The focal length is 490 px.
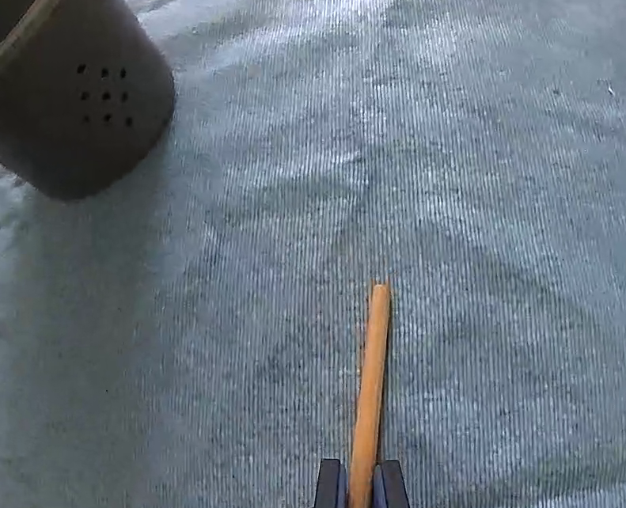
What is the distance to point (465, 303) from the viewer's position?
0.13m

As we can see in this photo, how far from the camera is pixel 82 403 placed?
14.6cm

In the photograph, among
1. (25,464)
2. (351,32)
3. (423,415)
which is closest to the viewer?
(423,415)

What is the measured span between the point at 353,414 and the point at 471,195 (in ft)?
0.24

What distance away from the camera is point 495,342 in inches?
4.84

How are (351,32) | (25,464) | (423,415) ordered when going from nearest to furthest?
(423,415) → (25,464) → (351,32)

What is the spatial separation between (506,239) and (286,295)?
0.217 ft

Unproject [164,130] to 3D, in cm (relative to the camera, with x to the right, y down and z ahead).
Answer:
(-5.7, -5.0, 17.9)

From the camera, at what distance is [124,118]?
159 mm

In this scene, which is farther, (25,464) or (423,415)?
(25,464)

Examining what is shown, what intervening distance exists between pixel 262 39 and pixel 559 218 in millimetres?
132

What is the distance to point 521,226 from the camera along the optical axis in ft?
0.44

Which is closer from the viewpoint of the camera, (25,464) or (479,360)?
(479,360)

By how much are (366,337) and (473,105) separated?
0.282 feet

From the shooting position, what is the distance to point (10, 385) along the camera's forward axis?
0.513ft

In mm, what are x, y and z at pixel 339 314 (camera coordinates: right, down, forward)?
(8, 17, 136)

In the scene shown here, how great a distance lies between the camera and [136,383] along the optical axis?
143 millimetres

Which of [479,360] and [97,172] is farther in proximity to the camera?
[97,172]

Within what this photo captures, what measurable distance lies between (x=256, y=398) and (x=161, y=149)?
101 millimetres

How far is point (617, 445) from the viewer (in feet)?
0.34

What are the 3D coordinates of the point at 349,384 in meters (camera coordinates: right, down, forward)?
(0.010, 0.035, 0.128)

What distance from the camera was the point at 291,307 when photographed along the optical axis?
0.14 m

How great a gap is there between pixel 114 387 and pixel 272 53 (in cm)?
13.5
